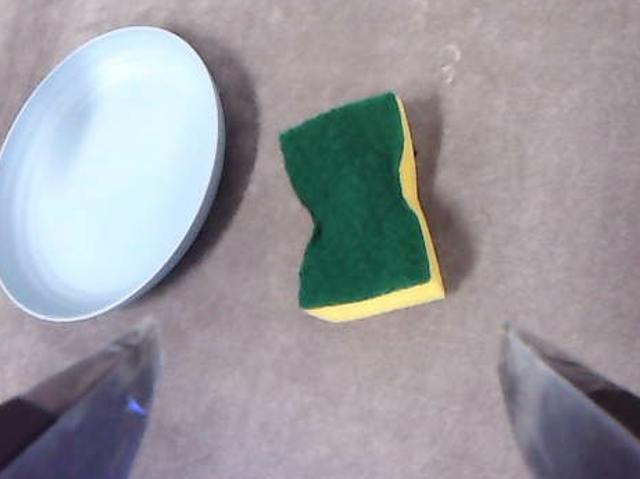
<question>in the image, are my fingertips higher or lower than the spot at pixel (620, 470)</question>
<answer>The fingertips are higher in the image.</answer>
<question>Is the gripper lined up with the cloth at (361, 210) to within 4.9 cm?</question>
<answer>Yes.</answer>
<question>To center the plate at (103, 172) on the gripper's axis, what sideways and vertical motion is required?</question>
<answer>The gripper should go 15.4 cm left and 5.3 cm down.</answer>
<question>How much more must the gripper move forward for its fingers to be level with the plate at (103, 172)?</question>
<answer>About 29.6 cm.</answer>
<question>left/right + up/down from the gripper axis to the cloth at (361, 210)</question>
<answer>The sideways and vertical offset from the gripper's axis to the cloth at (361, 210) is 1.5 cm right and 3.1 cm down.</answer>
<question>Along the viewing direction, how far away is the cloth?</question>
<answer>I'd estimate 29.6 cm.</answer>
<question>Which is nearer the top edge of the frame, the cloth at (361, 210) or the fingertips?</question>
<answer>The cloth at (361, 210) is nearer the top of the frame than the fingertips.</answer>
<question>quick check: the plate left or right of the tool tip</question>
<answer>Looks like left.</answer>
